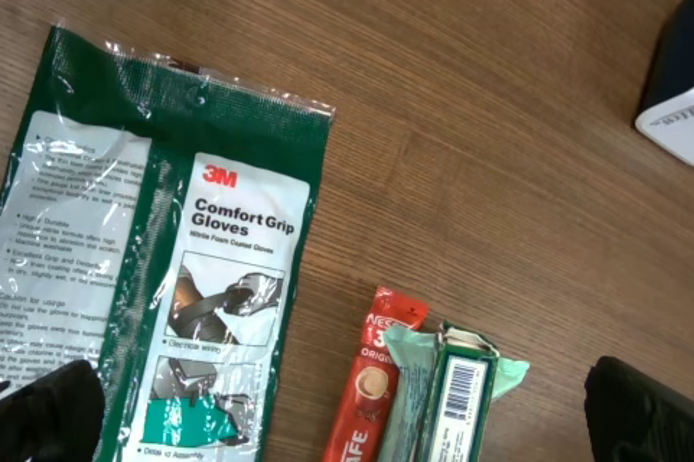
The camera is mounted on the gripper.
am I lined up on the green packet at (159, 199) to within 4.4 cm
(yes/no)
No.
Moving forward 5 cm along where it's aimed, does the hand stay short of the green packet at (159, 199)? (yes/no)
Yes.
